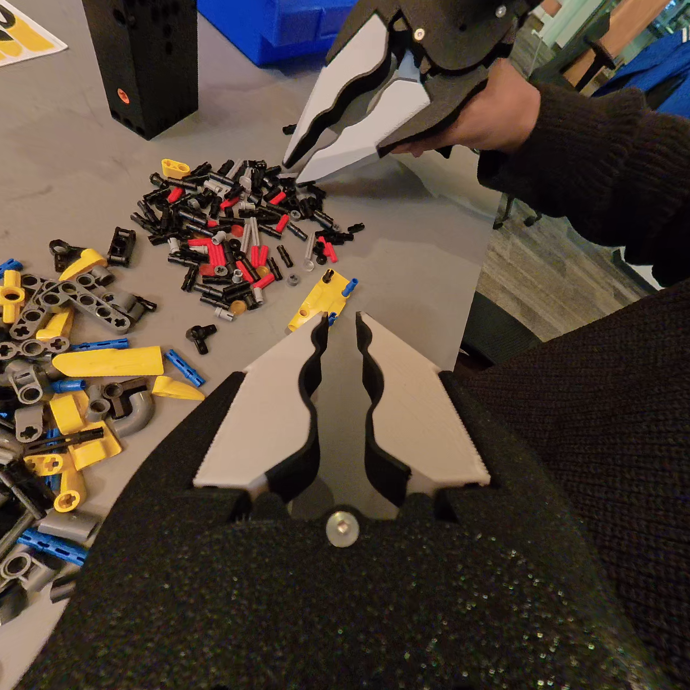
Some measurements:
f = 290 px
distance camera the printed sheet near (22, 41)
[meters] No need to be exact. about 0.18 meters
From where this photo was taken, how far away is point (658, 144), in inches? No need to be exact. about 9 inches
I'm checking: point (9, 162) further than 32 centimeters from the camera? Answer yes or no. no
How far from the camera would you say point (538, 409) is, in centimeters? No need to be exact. about 19 centimeters
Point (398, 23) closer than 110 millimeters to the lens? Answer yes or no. no
